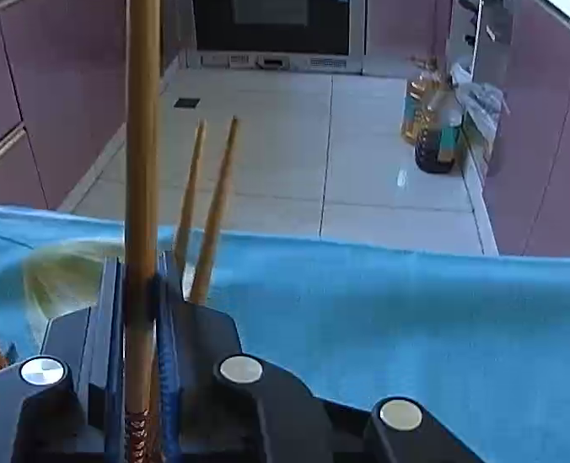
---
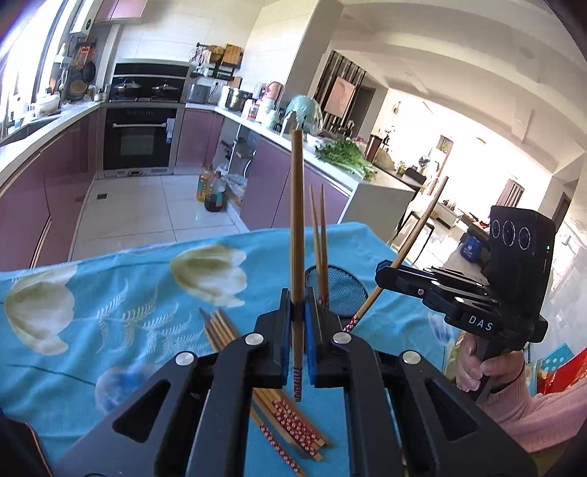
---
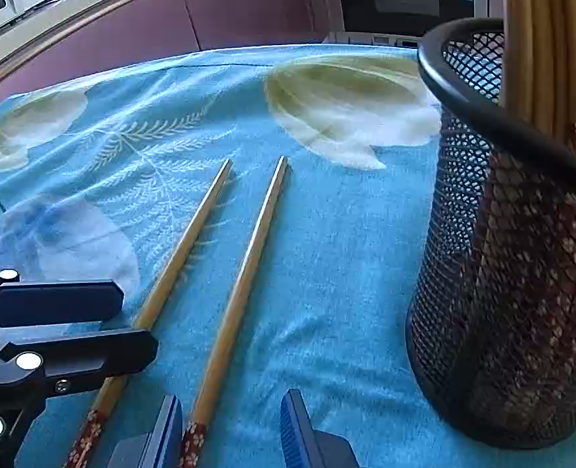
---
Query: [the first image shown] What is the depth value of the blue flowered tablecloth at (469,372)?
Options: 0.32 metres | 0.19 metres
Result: 0.32 metres
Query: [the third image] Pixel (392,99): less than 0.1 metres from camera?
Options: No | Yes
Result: No
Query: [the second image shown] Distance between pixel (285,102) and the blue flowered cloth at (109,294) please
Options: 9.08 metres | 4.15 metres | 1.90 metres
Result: 1.90 metres
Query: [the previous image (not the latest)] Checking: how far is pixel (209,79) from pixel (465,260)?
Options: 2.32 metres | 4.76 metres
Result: 4.76 metres
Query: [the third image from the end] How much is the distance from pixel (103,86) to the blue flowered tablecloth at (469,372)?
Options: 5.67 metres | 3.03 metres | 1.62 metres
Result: 1.62 metres
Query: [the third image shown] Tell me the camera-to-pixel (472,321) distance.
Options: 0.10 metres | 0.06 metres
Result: 0.10 metres
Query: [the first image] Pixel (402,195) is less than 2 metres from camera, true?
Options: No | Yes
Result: Yes
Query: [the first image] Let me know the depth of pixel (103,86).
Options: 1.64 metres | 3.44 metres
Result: 1.64 metres
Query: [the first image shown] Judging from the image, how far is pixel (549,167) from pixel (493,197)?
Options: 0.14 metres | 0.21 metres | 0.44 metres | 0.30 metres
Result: 0.44 metres
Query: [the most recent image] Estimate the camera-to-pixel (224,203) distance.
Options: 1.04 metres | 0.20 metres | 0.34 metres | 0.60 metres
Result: 0.20 metres
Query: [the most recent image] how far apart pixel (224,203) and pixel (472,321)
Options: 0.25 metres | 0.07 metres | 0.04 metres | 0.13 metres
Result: 0.13 metres
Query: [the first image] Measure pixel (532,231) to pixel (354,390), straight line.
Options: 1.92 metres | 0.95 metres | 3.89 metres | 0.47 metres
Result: 0.95 metres
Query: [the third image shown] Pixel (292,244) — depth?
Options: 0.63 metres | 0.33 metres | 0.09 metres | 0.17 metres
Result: 0.17 metres
